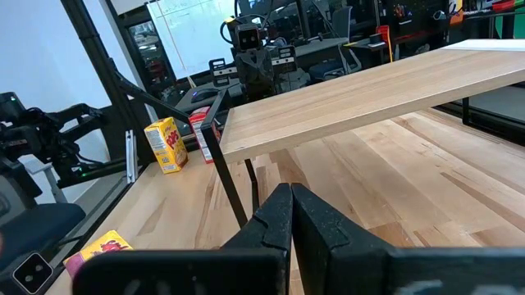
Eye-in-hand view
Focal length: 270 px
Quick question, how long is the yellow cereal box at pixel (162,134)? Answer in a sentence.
It's 0.129 m long.

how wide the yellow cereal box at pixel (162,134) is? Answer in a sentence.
I'd estimate 0.077 m.

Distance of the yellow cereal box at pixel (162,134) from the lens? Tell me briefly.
Estimated at 0.624 m.

